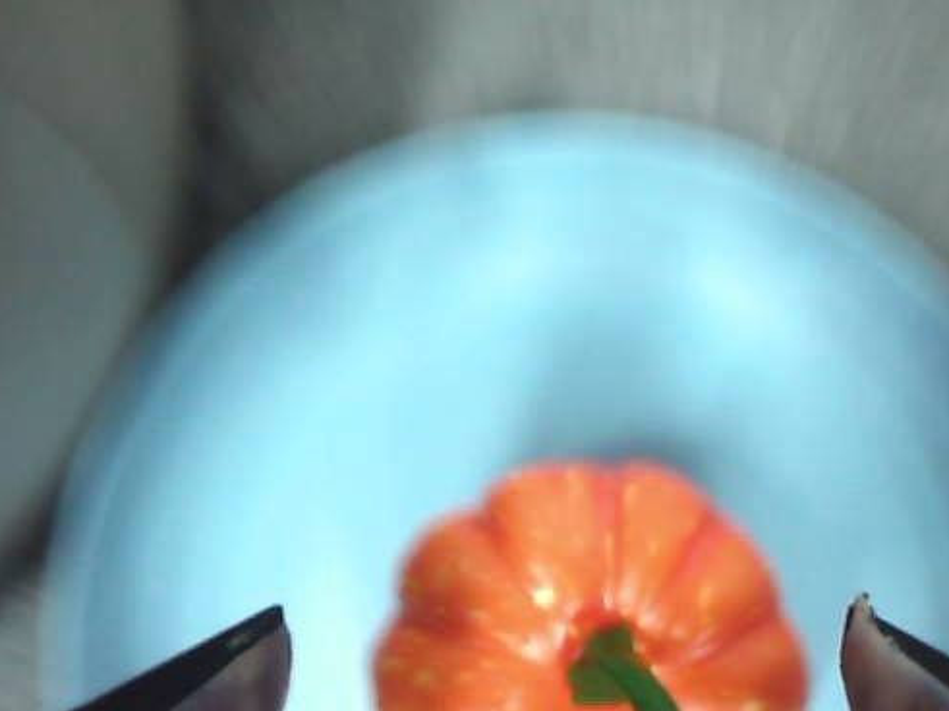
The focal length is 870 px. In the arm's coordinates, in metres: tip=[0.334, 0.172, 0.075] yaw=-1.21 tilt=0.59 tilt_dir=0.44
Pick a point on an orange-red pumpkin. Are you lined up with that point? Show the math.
Orange-red pumpkin: pixel (592, 706)
Where the gripper would land: (568, 630)
Gap right in the image ≈ 0.003 m
Gap up in the image ≈ -0.011 m
Image right, in the arm's axes = (cos(yaw), sin(yaw)) = (cos(-1.21), sin(-1.21)) = (0.353, -0.936)
Image up, in the arm's axes = (-sin(yaw), cos(yaw)) = (0.936, 0.353)
Move = gap right × image right + gap up × image up = 0.003 × (0.353, -0.936) + (-0.011) × (0.936, 0.353) = (-0.009, -0.007) m
Goal = tip + move = (0.334, 0.172) + (-0.009, -0.007) = (0.325, 0.165) m
Distance to move = √((-0.009)² + (-0.007)²) = 0.011 m
Lined up (within 0.02 m)? 0.011 < 0.02, so yes
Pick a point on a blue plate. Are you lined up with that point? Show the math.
Blue plate: pixel (573, 290)
Where the gripper would land: (568, 630)
Gap right in the image ≈ -0.002 m
Gap up in the image ≈ 0.079 m
Image right, in the arm's axes = (cos(yaw), sin(yaw)) = (cos(-1.21), sin(-1.21)) = (0.353, -0.936)
Image up, in the arm's axes = (-sin(yaw), cos(yaw)) = (0.936, 0.353)
Move = gap right × image right + gap up × image up = -0.002 × (0.353, -0.936) + 0.079 × (0.936, 0.353) = (0.073, 0.030) m
Goal = tip + move = (0.334, 0.172) + (0.073, 0.030) = (0.407, 0.202) m
Distance to move = √(0.073² + 0.030²) = 0.079 m
Lined up (within 0.02 m)? 0.079 ≥ 0.02, so no
